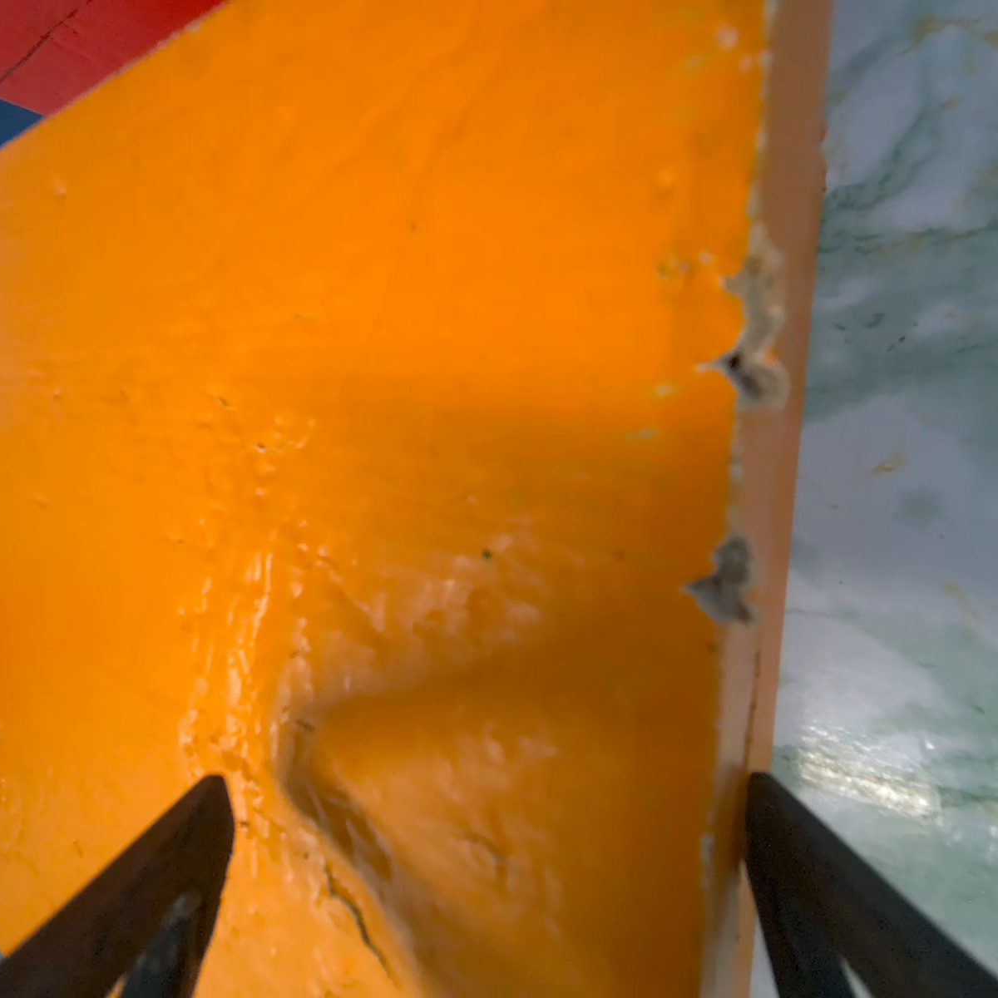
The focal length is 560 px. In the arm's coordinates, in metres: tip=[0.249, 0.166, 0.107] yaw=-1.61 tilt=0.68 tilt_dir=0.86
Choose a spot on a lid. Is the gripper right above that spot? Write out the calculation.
Lid: pixel (332, 778)
Going straight down, the gripper lands at: (473, 806)
Offset right in the picture ≈ -0.024 m
Offset up in the picture ≈ 0.001 m
Picture right, in the arm's axes = (cos(yaw), sin(yaw)) = (cos(-1.61), sin(-1.61)) = (-0.039, -0.999)
Picture up, in the arm's axes = (-sin(yaw), cos(yaw)) = (0.999, -0.039)
Move = offset right × picture right + offset up × picture up = -0.024 × (-0.039, -0.999) + 0.001 × (0.999, -0.039) = (0.002, 0.024) m
New position = tip + move = (0.249, 0.166) + (0.002, 0.024) = (0.251, 0.190) m
Length of the move = √(0.002² + 0.024²) = 0.024 m
Lined up (within 0.02 m)? 0.024 ≥ 0.02, so no
